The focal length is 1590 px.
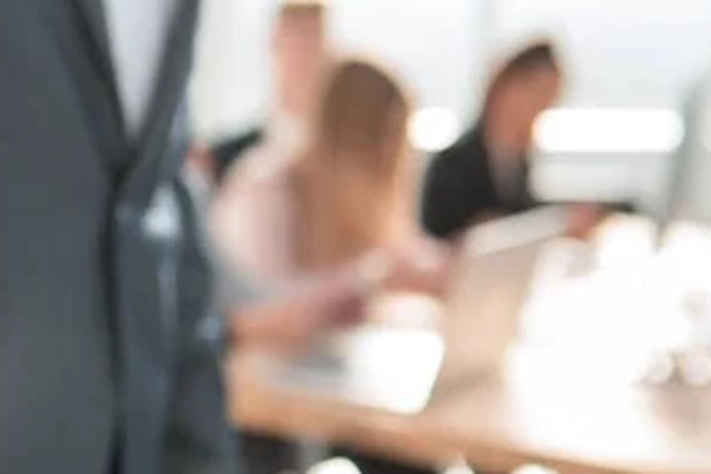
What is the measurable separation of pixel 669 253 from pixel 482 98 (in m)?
0.60

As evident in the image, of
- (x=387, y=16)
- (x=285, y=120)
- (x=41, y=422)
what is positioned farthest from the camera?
(x=387, y=16)

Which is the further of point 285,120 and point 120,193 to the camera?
point 285,120

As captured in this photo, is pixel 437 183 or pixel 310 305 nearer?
pixel 310 305

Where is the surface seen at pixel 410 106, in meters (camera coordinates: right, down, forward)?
(0.11, -0.26, 3.16)

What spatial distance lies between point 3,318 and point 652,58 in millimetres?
6537

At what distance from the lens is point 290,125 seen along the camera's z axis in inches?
139

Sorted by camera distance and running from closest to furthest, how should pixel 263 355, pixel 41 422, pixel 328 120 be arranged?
1. pixel 41 422
2. pixel 263 355
3. pixel 328 120

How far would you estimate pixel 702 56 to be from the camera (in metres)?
7.02

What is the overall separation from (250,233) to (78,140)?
1.86 metres

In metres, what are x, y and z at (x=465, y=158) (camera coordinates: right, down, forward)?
(0.27, -0.19, 3.88)

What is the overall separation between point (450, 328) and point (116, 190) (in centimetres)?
116

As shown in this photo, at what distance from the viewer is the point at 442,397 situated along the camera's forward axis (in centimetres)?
224

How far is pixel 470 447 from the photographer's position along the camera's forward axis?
2061mm

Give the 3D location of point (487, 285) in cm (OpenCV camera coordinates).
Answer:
(18, 7, 222)

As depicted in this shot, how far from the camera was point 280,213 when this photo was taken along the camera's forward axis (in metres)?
2.94

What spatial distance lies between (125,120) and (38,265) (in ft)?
0.38

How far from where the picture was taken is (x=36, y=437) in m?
1.09

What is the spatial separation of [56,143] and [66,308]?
0.39 feet

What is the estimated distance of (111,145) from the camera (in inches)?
42.9

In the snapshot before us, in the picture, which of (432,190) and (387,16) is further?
(387,16)

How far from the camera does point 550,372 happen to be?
2.47 m

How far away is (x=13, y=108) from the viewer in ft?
3.34
